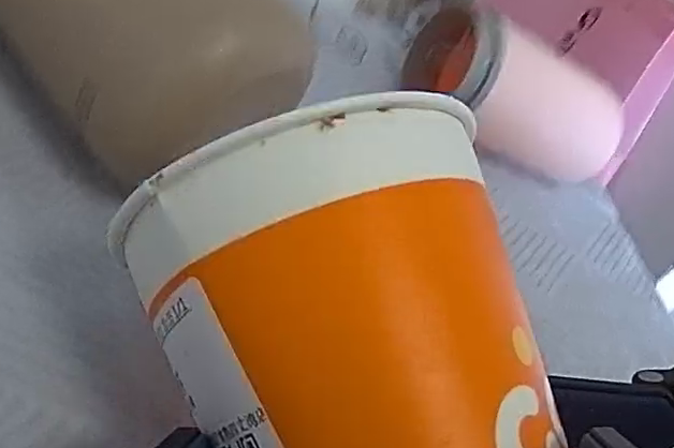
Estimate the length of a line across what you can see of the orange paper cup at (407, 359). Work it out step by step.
True span ≈ 6.3 cm
Edges: (209, 435), (526, 314)
Apparent span = √((526 − 209)² + (435 − 314)²) = 339 px
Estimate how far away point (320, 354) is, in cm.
13.3
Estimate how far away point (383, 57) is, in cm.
40.4
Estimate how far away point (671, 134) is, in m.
0.944
